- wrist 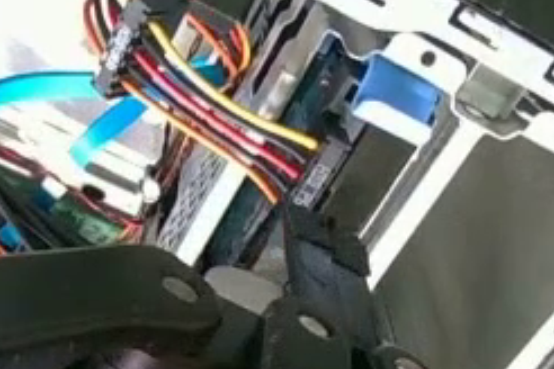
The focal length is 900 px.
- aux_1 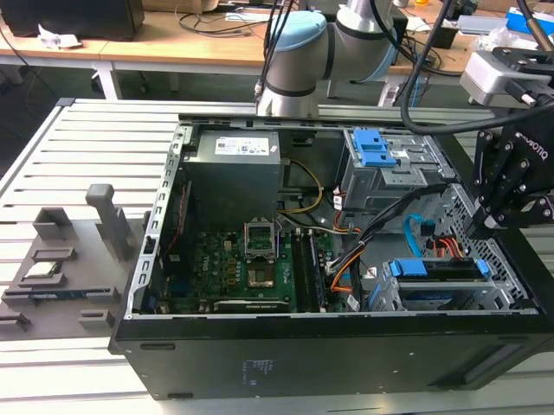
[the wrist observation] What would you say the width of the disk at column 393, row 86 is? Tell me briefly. Maybe 0.7 in.
